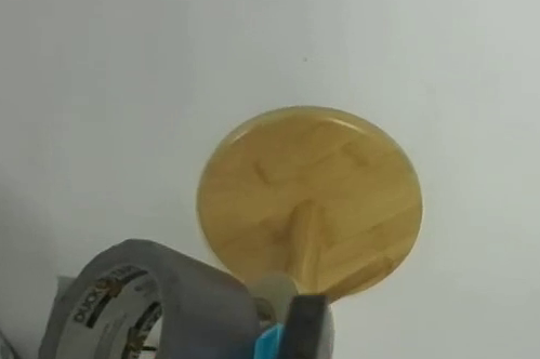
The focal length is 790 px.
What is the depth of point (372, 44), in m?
0.524
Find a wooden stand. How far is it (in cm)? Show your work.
Pixel: (308, 190)
Opposite edges: (212, 252), (406, 155)
Apparent size = sqrt((406 - 212)**2 + (252 - 155)**2) = 217 px
Real size ~ 16.4 cm
Depth = focal length * real size / apparent size = 790 * 16.4 / 217 = 59.7 cm
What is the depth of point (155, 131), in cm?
55.9
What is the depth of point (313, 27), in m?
0.518
